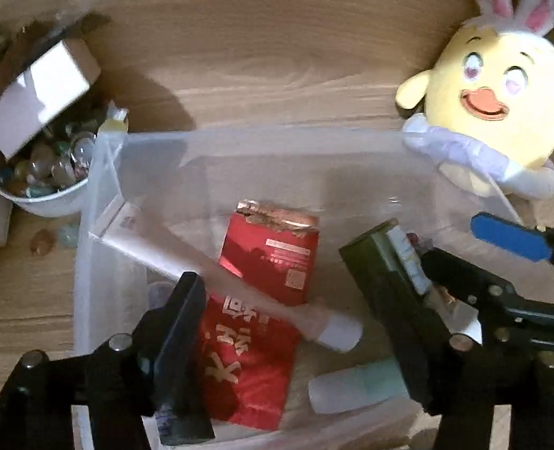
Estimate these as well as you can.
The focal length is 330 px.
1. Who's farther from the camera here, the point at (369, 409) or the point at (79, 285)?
the point at (369, 409)
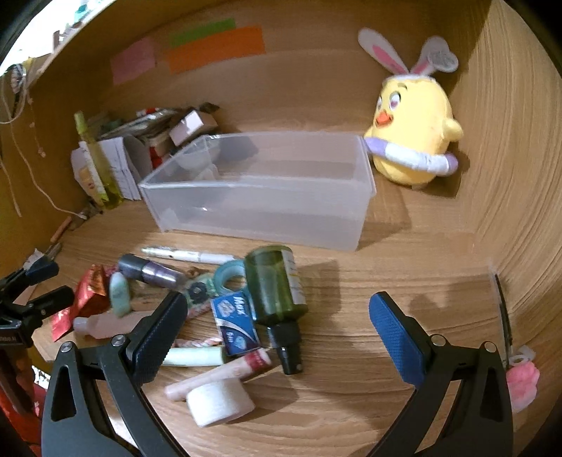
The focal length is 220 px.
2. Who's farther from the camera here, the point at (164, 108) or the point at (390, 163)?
the point at (164, 108)
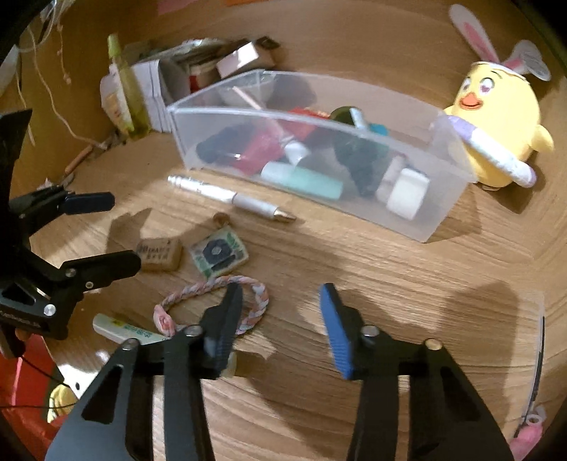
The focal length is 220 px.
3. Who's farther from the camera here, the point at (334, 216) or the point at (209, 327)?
the point at (334, 216)
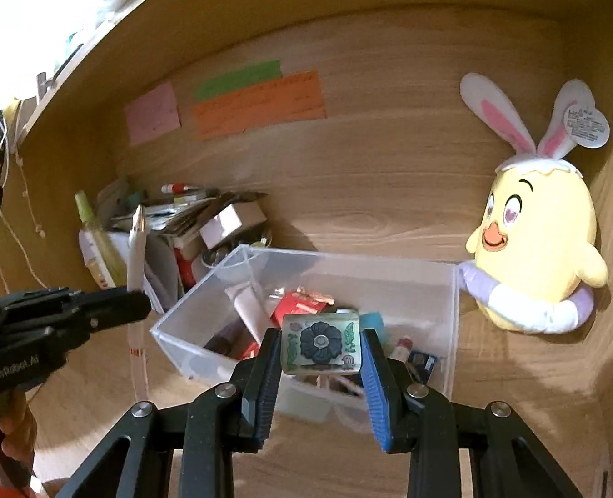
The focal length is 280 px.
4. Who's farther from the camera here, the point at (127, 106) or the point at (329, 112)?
the point at (127, 106)
